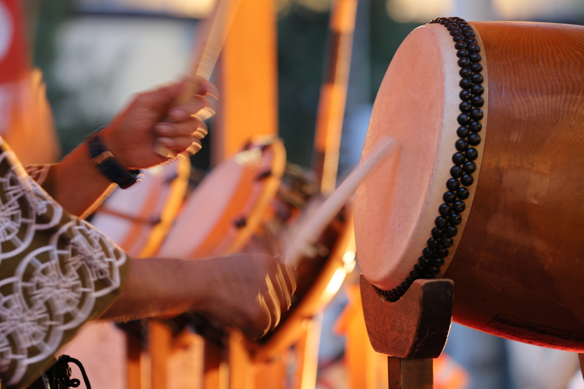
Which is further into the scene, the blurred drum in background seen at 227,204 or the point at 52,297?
The blurred drum in background seen at 227,204
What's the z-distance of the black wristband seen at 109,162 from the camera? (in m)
1.057 meters
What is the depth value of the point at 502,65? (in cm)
96.5 centimeters
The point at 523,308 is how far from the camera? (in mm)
971 millimeters
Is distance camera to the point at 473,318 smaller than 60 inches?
Yes
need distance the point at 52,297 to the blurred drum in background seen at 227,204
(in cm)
76.9 centimeters
